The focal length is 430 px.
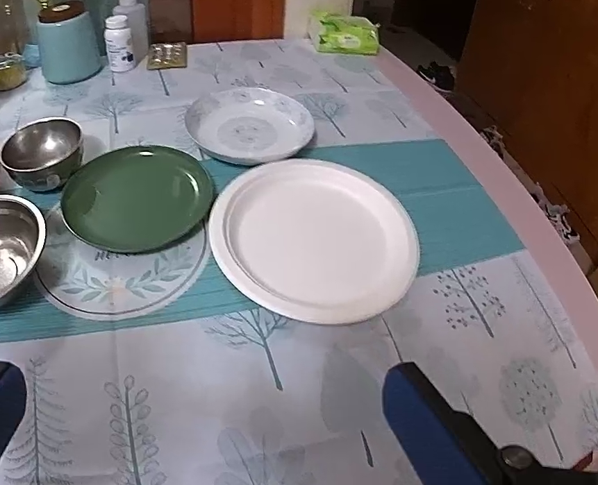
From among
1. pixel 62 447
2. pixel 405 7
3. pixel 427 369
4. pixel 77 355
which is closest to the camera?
pixel 62 447

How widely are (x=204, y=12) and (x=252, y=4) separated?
0.099 metres

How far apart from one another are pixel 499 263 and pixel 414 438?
0.439 meters

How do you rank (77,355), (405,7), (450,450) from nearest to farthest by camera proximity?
(450,450) → (77,355) → (405,7)

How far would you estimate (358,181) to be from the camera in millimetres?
511

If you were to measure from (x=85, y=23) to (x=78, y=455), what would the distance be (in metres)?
0.654

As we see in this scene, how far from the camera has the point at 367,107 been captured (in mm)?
668

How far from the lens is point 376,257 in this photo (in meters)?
0.457

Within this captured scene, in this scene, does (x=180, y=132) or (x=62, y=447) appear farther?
(x=180, y=132)

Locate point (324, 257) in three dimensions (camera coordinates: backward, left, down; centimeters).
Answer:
(-44.8, -2.7, 1.5)

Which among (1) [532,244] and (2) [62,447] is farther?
(1) [532,244]

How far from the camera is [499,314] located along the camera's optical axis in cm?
43.2

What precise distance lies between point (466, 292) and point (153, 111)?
49.6cm

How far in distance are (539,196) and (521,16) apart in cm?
85.4

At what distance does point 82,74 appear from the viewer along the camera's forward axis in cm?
63.3

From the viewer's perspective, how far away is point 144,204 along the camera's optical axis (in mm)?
455

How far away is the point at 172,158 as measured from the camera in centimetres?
49.6

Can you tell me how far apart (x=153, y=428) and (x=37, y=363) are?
12.5 cm

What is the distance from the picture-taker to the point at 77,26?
56.8 cm

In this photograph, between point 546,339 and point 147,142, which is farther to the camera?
point 147,142

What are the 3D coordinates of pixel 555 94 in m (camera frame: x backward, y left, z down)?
(-1.631, -1.231, -0.657)

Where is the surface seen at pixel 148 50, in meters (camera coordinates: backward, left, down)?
(-0.722, 0.274, -0.375)

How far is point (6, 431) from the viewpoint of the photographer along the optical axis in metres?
0.084
